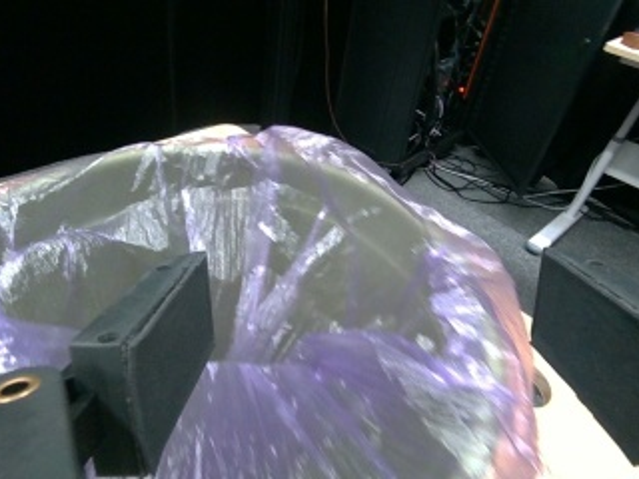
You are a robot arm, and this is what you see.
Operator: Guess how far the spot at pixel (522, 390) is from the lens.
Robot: 0.14 meters
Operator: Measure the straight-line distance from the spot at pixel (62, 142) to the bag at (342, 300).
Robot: 1.32 meters
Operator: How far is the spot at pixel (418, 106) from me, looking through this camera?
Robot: 1.74 meters
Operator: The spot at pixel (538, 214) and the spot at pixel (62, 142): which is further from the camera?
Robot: the spot at pixel (538, 214)
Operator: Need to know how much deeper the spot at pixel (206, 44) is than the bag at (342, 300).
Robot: 1.15 meters
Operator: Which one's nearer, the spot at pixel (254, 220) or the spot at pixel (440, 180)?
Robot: the spot at pixel (254, 220)
